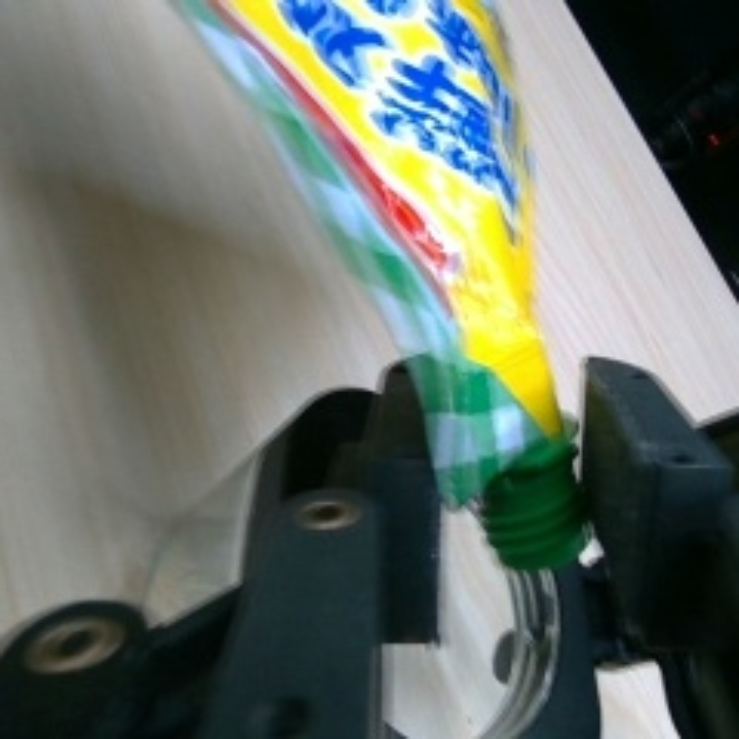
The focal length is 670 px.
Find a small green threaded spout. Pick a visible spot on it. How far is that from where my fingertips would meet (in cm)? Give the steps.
Where the fingertips would meet: at (507, 408), depth ≈ 11.2 cm
Small green threaded spout: at (534, 515), depth ≈ 9.2 cm
Ahead = object depth − fingertip depth = 9.2 − 11.2 = -2.0 cm
Right of the fingertips ≈ 0.2 cm
Down from the fingertips ≈ 1.4 cm
Total distance = √(ahead² + right² + down²) = √((-2.0)² + 0.2² + 1.4²) = 2.4 cm
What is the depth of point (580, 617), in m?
0.14
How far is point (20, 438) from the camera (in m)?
0.17
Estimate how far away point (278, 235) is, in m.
0.26
